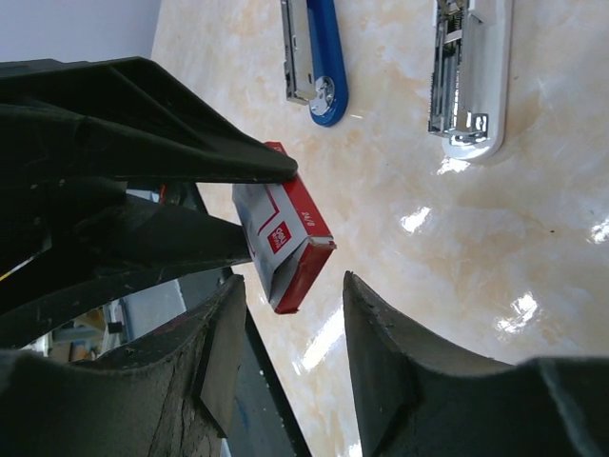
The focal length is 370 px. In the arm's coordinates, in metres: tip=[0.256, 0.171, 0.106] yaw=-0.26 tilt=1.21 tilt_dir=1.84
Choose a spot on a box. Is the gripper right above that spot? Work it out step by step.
Box: pixel (290, 242)
Spot straight below the gripper: (295, 282)
Gap right in the picture ≈ 0.010 m
Gap up in the picture ≈ 0.015 m
Picture right, in the arm's axes = (cos(yaw), sin(yaw)) = (cos(-0.26), sin(-0.26)) = (0.966, -0.257)
Picture up, in the arm's axes = (-sin(yaw), cos(yaw)) = (0.257, 0.966)
Move = gap right × picture right + gap up × picture up = 0.010 × (0.966, -0.257) + 0.015 × (0.257, 0.966) = (0.014, 0.012) m
Target = tip + move = (0.256, 0.171) + (0.014, 0.012) = (0.270, 0.183) m
Length of the move = √(0.014² + 0.012²) = 0.018 m
Lined up (within 0.02 m)? 0.018 < 0.02, so yes
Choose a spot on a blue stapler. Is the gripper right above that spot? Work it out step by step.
Blue stapler: pixel (316, 76)
Spot straight below the gripper: (295, 282)
Gap right in the picture ≈ -0.089 m (measured in the arm's xy plane; from this camera angle, the point appears right of the landing spot)
Gap up in the picture ≈ 0.145 m
Picture right, in the arm's axes = (cos(yaw), sin(yaw)) = (cos(-0.26), sin(-0.26)) = (0.966, -0.257)
Picture up, in the arm's axes = (-sin(yaw), cos(yaw)) = (0.257, 0.966)
Move = gap right × picture right + gap up × picture up = -0.089 × (0.966, -0.257) + 0.145 × (0.257, 0.966) = (-0.049, 0.163) m
Target = tip + move = (0.256, 0.171) + (-0.049, 0.163) = (0.207, 0.334) m
Length of the move = √((-0.049)² + 0.163²) = 0.170 m
Lined up (within 0.02 m)? 0.170 ≥ 0.02, so no
